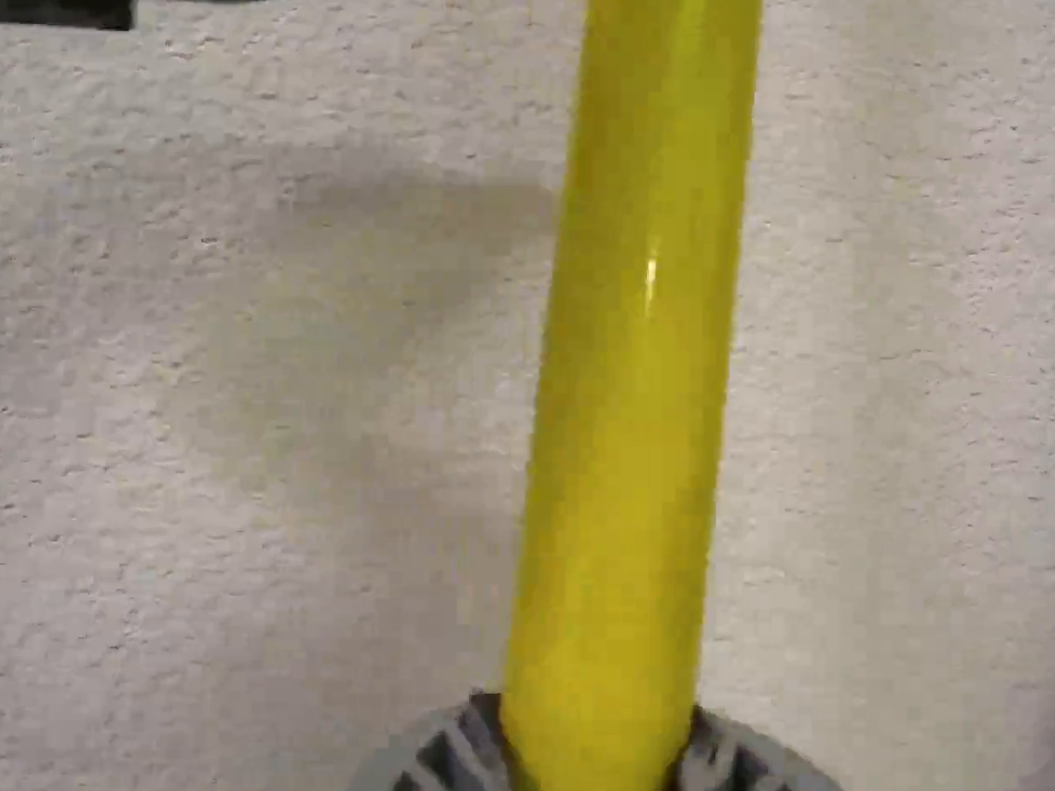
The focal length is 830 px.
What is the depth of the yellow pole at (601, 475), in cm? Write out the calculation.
True span ≈ 2.4 cm
Endpoints: (530, 468), (714, 487)
Apparent span = √((714 - 530)² + (487 - 468)²) = 185 px
Depth = focal length × true span / apparent span = 830 × 2.4 / 185 = 10.8 cm
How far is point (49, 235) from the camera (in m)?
0.197
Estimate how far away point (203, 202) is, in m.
0.199
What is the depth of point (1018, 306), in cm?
21.4
